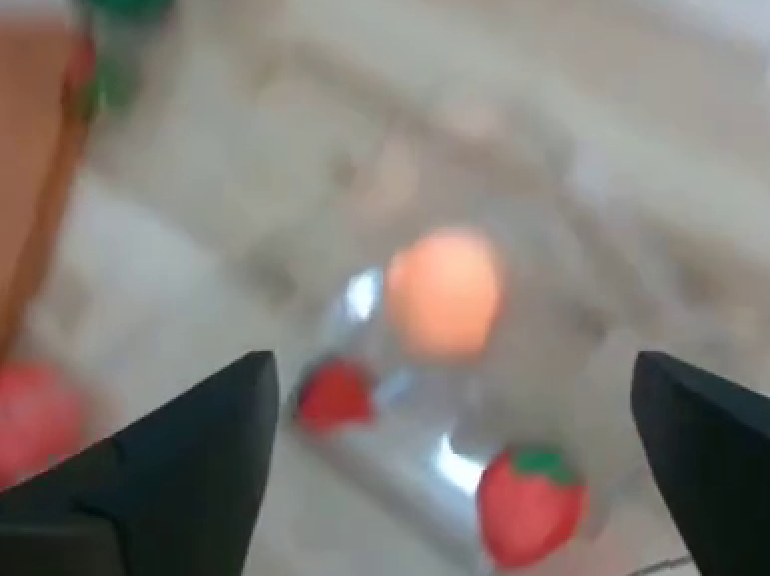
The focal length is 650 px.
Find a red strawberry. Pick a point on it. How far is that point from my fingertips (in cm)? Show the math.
Where the fingertips would meet: at (476, 381), depth ≈ 10.9 cm
Red strawberry: at (531, 493), depth ≈ 25.3 cm
Ahead = object depth - fingertip depth = 25.3 - 10.9 = 14.4 cm
Right of the fingertips ≈ 3.5 cm
Down from the fingertips ≈ 6.8 cm
Total distance = sqrt(ahead^2 + right^2 + down^2) = sqrt(14.4^2 + 3.5^2 + 6.8^2) = 16.3 cm
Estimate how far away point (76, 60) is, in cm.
38.1
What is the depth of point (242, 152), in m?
0.360
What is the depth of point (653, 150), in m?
0.310
